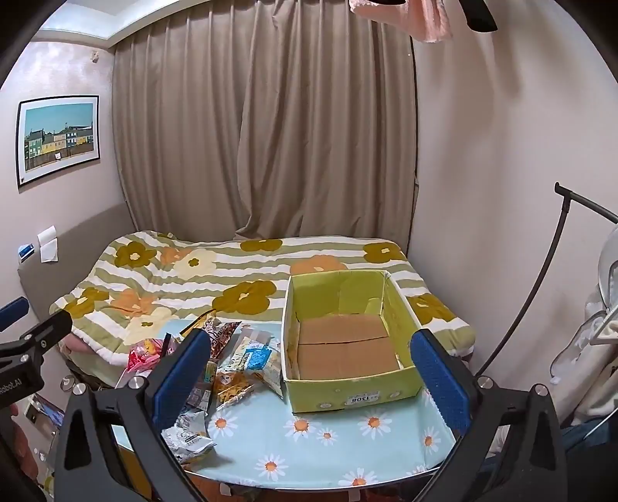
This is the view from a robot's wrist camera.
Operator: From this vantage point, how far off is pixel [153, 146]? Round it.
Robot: 133cm
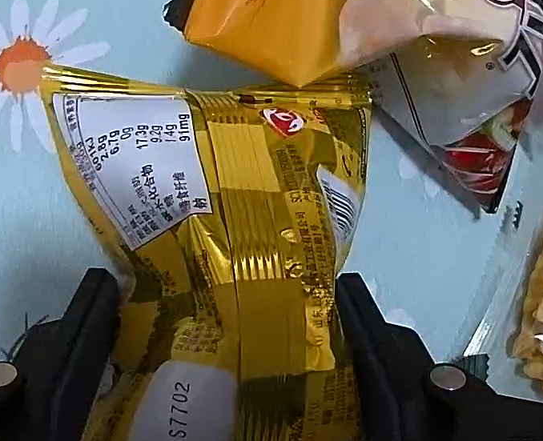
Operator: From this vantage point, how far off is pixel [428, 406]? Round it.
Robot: 7cm
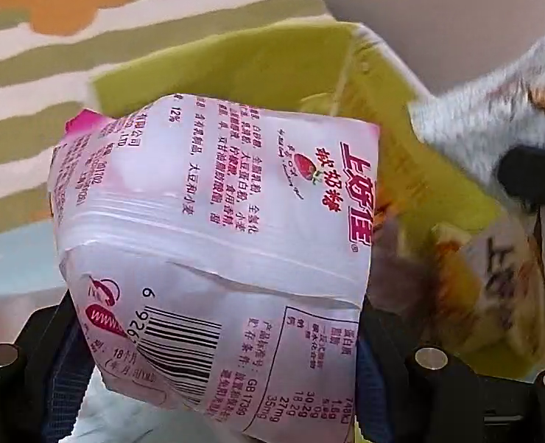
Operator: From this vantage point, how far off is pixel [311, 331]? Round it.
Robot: 9cm
